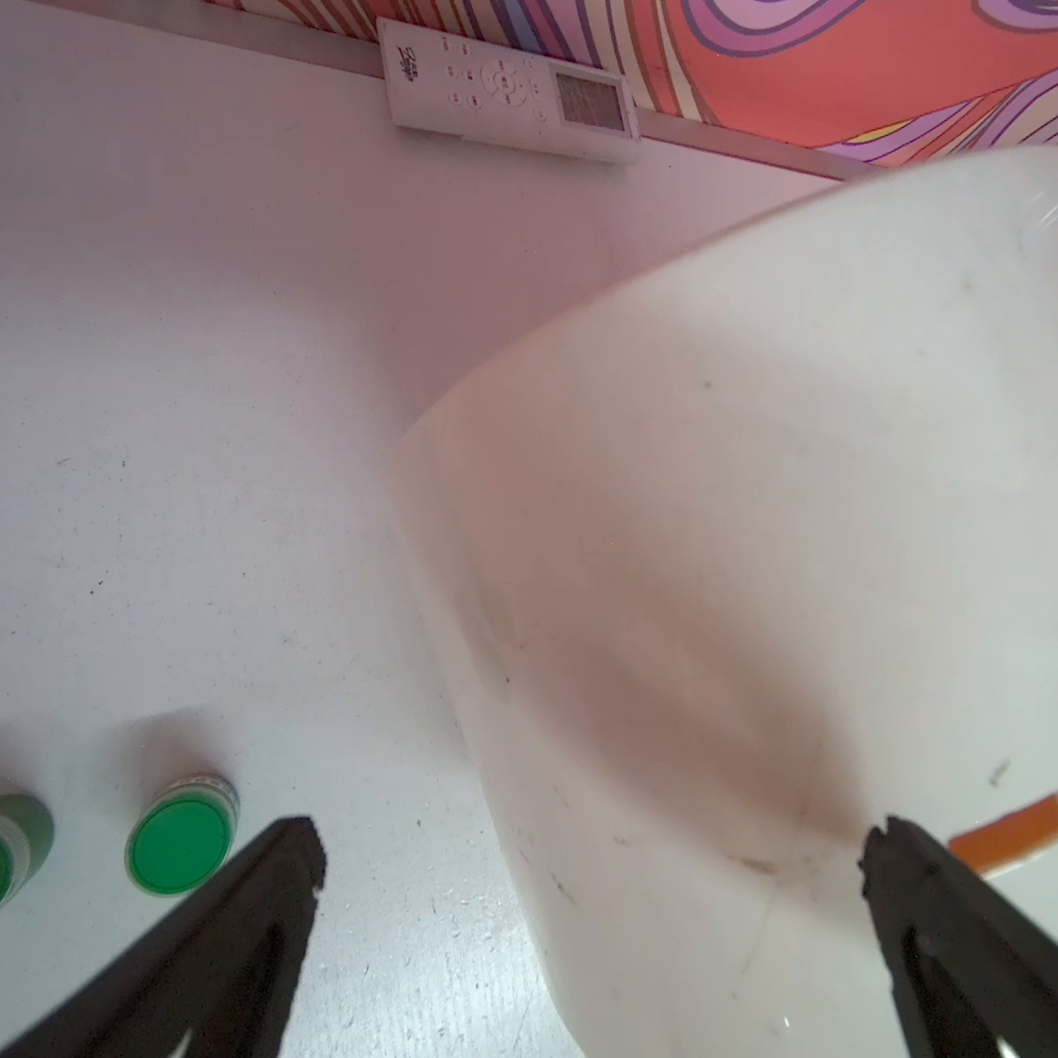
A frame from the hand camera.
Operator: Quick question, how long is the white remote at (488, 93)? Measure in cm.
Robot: 15.1 cm
